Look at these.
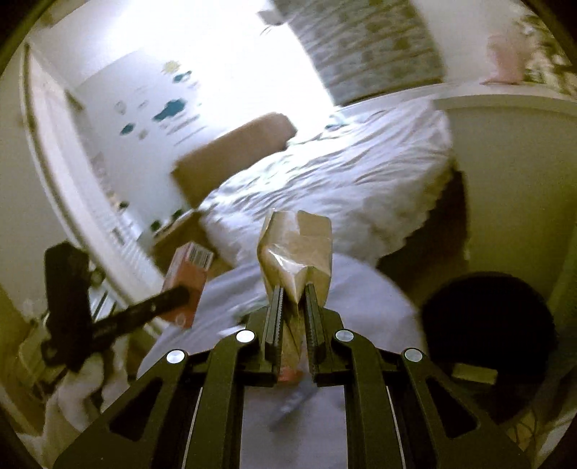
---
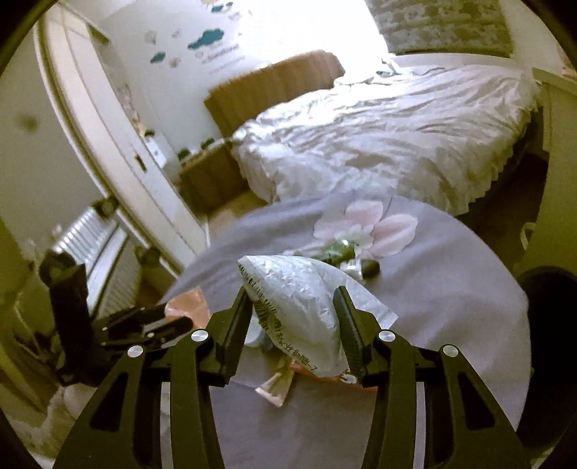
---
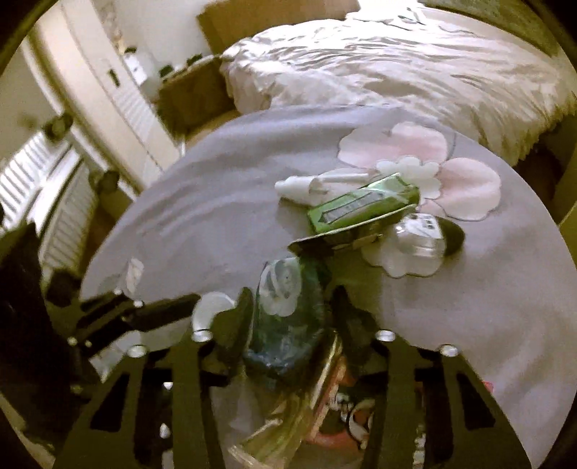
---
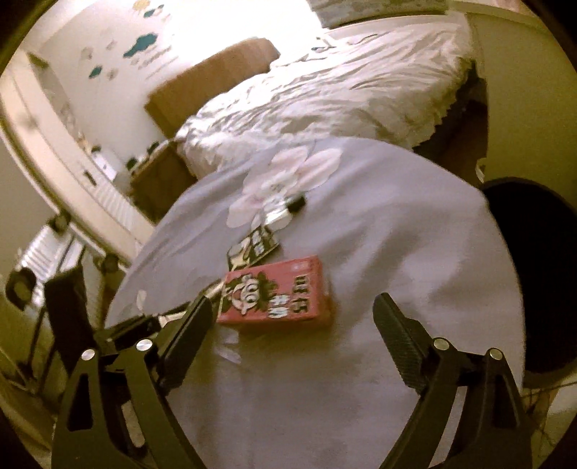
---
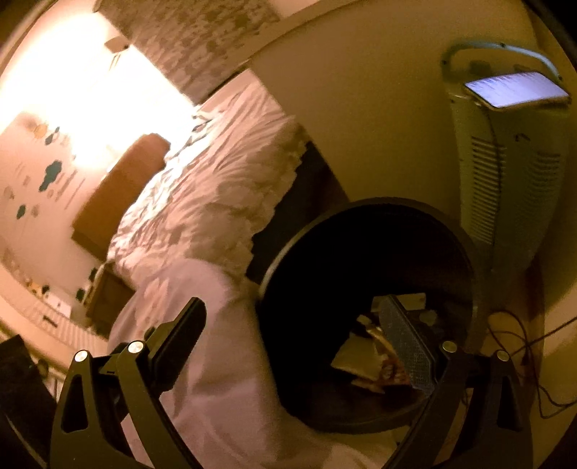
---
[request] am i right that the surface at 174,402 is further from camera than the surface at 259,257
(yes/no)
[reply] no
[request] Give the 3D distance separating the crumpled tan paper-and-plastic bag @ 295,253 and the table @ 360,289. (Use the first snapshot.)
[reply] 22.8 centimeters
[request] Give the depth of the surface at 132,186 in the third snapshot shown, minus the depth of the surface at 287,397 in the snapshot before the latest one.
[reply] 53.8 centimeters
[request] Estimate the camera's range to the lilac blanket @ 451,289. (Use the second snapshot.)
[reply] 18.1 centimeters
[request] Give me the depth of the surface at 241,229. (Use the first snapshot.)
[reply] 112.5 centimeters
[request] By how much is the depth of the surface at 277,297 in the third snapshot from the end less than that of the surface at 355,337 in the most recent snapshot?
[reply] 28.5 centimeters
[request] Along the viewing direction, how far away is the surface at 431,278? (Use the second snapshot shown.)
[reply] 20.3 centimeters
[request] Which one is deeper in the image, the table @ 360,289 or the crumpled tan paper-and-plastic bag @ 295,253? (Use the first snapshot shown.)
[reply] the table
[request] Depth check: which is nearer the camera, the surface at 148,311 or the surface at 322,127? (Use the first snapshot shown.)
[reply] the surface at 148,311
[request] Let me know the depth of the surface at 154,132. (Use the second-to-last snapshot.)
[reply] 175.5 centimeters
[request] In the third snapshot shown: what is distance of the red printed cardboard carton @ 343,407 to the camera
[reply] 7.8 centimeters
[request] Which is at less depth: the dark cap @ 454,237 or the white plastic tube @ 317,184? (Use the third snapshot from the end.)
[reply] the dark cap
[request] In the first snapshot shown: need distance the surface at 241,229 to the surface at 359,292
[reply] 88.7 centimeters
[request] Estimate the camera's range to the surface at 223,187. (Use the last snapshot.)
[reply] 63.7 centimeters
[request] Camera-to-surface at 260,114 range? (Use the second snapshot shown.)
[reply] 189.8 centimeters
